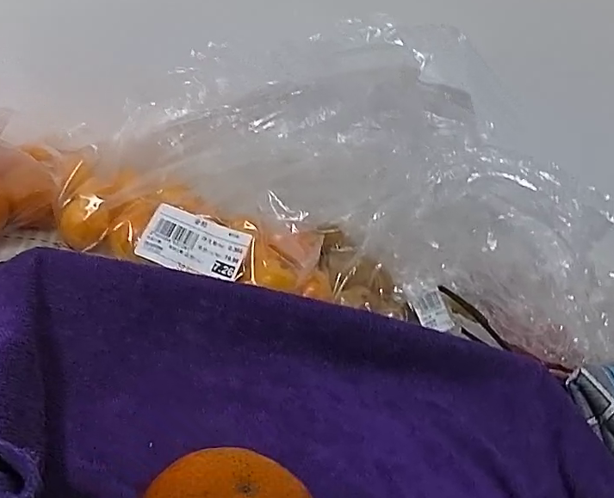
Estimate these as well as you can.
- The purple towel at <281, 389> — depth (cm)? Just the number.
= 23.8
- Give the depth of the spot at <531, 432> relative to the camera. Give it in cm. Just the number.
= 30.3
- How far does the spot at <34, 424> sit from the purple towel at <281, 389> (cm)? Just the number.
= 12.7
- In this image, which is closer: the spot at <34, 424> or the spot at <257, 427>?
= spot at <34, 424>
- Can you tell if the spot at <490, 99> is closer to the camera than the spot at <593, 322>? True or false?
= true
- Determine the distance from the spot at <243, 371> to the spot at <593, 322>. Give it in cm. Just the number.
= 43.3
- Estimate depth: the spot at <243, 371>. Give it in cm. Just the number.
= 23.4
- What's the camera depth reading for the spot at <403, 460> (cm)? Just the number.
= 23.2
